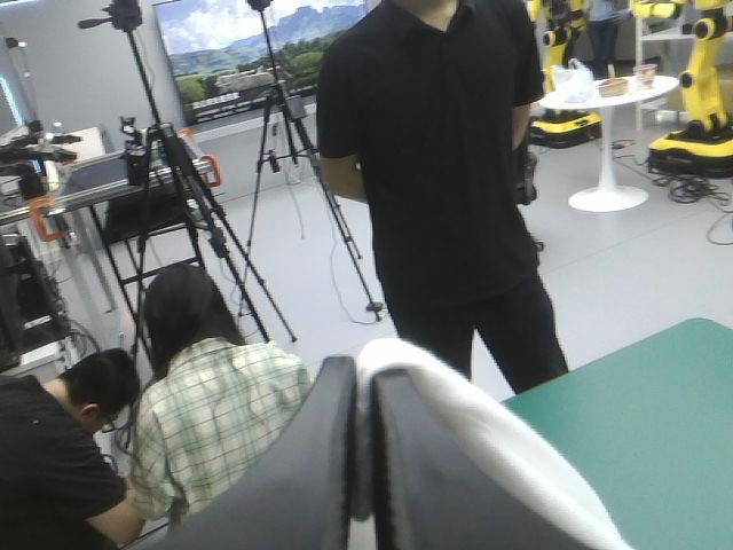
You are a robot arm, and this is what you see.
<question>What is the true length of the sleeve at 337,119, not its size in pixels?</question>
<answer>20.3 centimeters.</answer>
<question>Quick one: depth of the sleeve at 337,119?</question>
<answer>106.0 centimeters.</answer>
